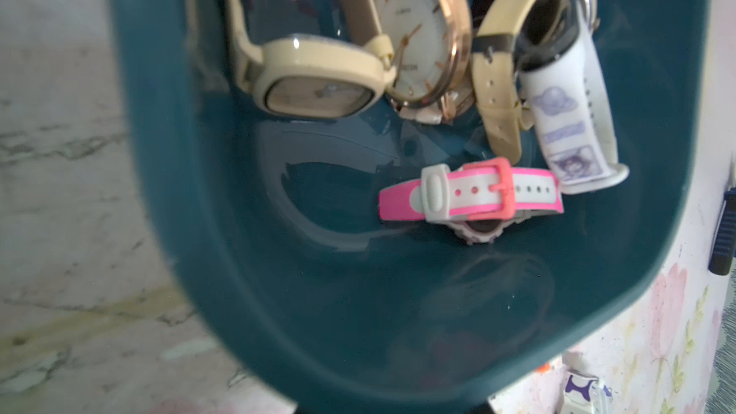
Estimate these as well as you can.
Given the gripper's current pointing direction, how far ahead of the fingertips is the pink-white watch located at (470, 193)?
Around 0.020 m forward.

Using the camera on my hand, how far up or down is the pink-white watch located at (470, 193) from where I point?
Move 0.049 m up.

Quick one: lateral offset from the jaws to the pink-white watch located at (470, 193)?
It comes to 0.025 m to the right.

